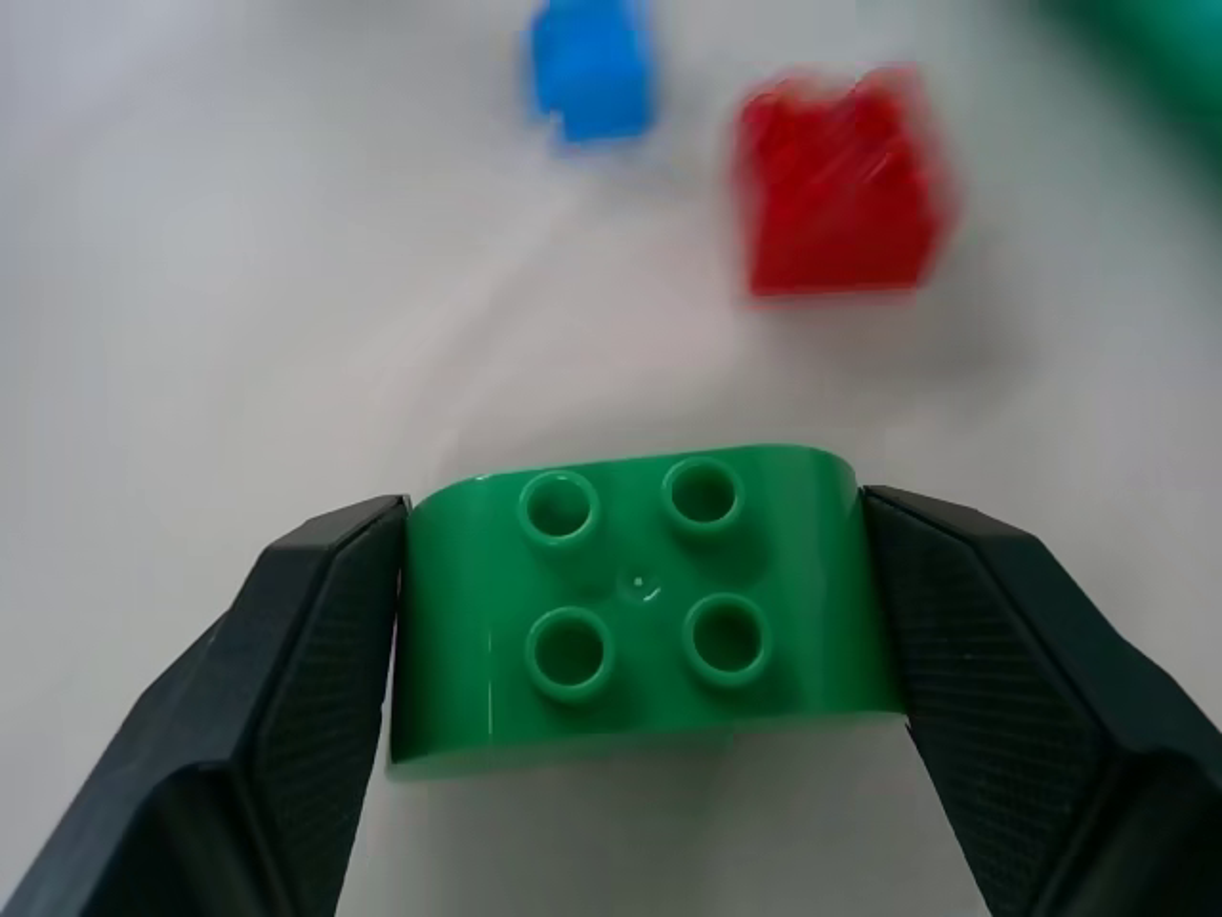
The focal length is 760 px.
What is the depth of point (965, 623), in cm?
7.1
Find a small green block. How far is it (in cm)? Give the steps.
Location: (608, 602)
Opposite edges: (400, 634), (867, 567)
Size in pixels = sqrt((867 - 400)^2 + (634 - 567)^2) = 472 px
Real size ≈ 5.4 cm
Distance from the camera = focal length * real size / size in pixels = 760 * 5.4 / 472 = 8.7 cm
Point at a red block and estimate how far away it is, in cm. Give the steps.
Location: (837, 170)
Opposite edges: (740, 193), (942, 175)
Size in pixels = sqrt((942 - 740)^2 + (193 - 175)^2) = 203 px
Real size ≈ 3.1 cm
Distance from the camera = focal length * real size / size in pixels = 760 * 3.1 / 203 = 11.6 cm
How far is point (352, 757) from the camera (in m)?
0.077
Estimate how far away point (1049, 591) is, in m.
0.067
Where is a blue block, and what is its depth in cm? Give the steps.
Location: (592, 56)
Opposite edges: (532, 73), (654, 67)
Size in pixels = sqrt((654 - 532)^2 + (73 - 67)^2) = 122 px
Real size ≈ 2.3 cm
Distance from the camera = focal length * real size / size in pixels = 760 * 2.3 / 122 = 14.3 cm
